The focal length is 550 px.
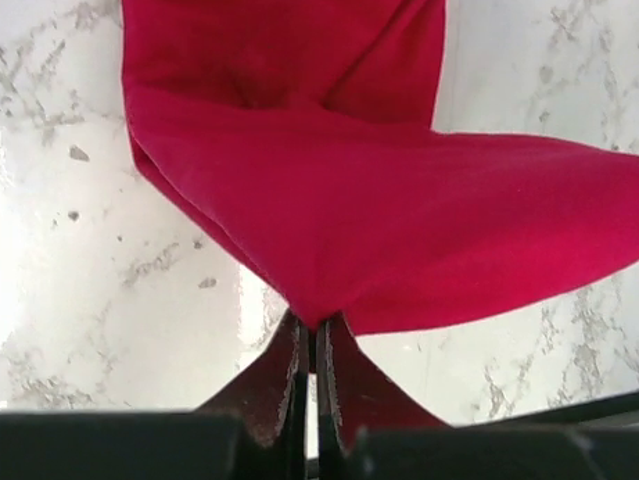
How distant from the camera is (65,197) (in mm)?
295

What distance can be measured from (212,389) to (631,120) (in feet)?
1.273

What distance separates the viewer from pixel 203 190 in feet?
0.628

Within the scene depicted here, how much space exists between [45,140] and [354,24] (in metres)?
0.186

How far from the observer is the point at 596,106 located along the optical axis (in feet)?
1.388

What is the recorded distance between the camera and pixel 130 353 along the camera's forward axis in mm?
327

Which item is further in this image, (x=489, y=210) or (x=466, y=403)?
(x=466, y=403)

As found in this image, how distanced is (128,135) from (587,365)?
0.428 meters

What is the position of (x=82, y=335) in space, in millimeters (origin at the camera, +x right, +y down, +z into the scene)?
(-138, 55, 314)

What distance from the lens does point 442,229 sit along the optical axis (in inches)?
5.98

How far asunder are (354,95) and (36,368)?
9.66 inches

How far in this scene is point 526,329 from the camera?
446 millimetres

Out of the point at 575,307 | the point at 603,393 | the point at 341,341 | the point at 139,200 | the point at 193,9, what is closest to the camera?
the point at 341,341

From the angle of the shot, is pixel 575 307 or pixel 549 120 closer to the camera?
pixel 549 120

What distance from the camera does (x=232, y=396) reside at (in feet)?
0.281

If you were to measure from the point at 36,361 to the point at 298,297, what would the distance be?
0.243 m

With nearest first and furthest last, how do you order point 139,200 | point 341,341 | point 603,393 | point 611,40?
point 341,341
point 139,200
point 611,40
point 603,393

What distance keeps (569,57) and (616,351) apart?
0.270 metres

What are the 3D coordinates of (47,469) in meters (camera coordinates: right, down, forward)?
(-0.016, 0.014, 0.032)

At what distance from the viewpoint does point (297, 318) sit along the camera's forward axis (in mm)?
130

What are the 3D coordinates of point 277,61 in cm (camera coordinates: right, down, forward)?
(-2.4, -10.1, 31.0)

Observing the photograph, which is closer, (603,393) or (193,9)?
(193,9)

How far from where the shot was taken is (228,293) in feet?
1.122
